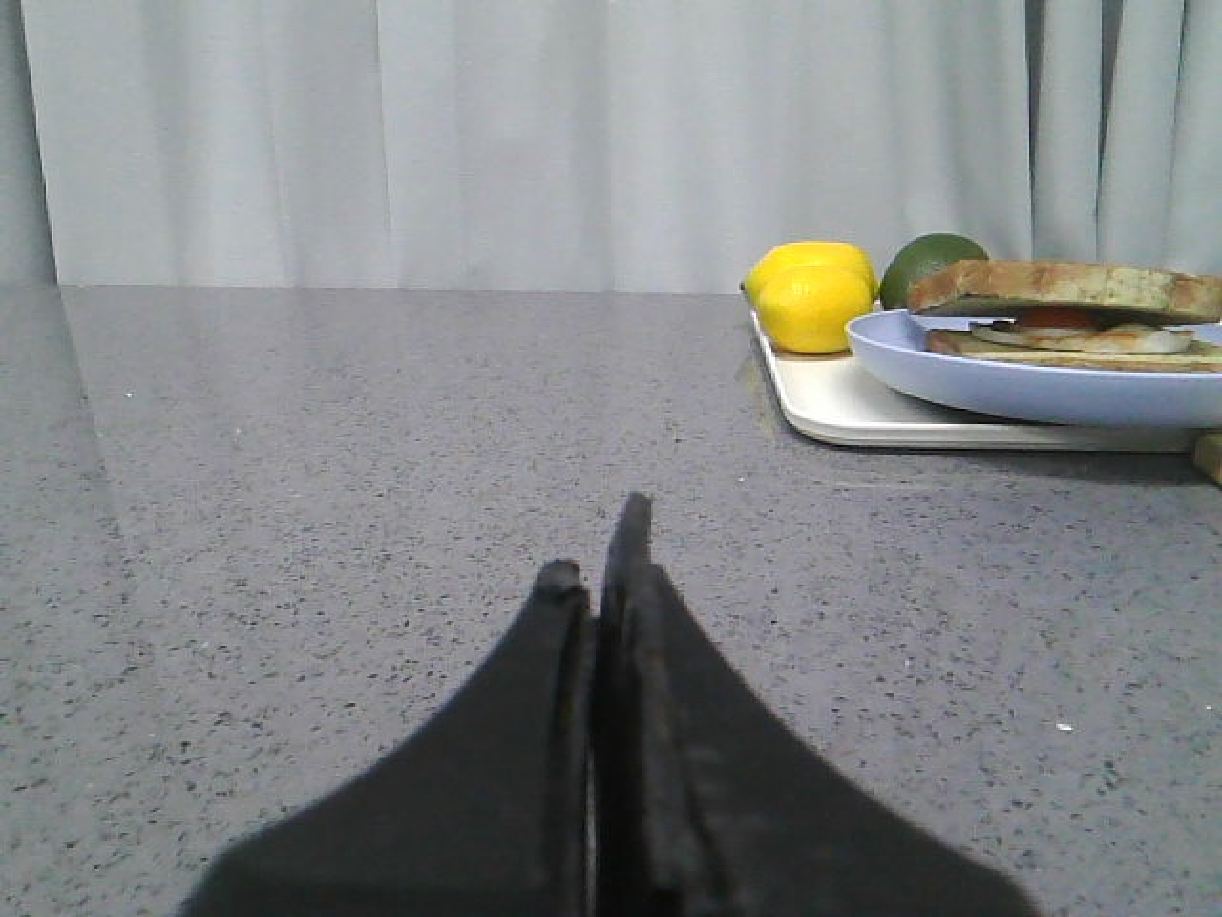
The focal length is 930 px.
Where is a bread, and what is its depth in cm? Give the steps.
Position in the image: (1062, 289)
Opposite edges: (1064, 312), (1067, 262)
Apparent size = sqrt((1067 - 1064)**2 + (312 - 262)**2) = 50 px
Real size ~ 2.4 cm
Distance from the camera = focal length * real size / apparent size = 930 * 2.4 / 50 = 44.6 cm
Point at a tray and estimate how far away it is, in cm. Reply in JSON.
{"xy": [841, 405], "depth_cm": 50.1}
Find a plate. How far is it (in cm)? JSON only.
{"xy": [1030, 381], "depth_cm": 40.4}
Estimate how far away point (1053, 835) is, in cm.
21.9
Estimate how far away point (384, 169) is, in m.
0.754
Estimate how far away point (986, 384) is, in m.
0.415
